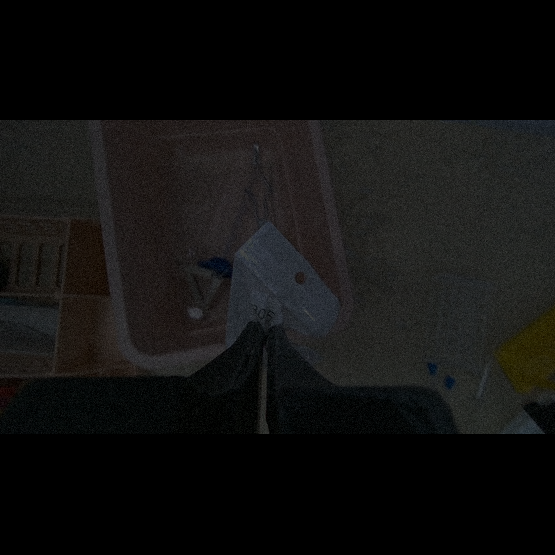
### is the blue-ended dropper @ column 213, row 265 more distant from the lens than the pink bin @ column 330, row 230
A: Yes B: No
A: Yes

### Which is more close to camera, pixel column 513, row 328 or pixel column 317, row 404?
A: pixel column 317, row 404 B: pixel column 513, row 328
A: pixel column 317, row 404

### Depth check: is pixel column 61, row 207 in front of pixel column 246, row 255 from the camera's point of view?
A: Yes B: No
B: No

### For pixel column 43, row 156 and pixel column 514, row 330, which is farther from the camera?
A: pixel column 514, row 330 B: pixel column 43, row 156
A: pixel column 514, row 330

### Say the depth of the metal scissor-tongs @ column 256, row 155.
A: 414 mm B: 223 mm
A: 414 mm

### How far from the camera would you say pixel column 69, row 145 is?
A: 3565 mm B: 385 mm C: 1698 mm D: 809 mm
B: 385 mm

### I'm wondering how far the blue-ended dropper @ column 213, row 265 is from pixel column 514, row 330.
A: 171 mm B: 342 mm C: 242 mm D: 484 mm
D: 484 mm

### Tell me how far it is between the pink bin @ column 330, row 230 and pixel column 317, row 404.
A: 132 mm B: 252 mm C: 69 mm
B: 252 mm

